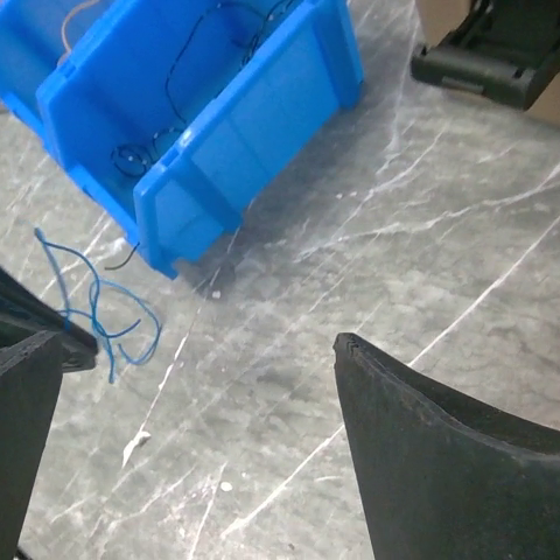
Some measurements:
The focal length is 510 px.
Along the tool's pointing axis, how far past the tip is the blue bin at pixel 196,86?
Approx. 14.1 in.
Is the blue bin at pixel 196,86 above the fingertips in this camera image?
Yes.
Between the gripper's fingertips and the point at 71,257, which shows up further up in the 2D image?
The point at 71,257.
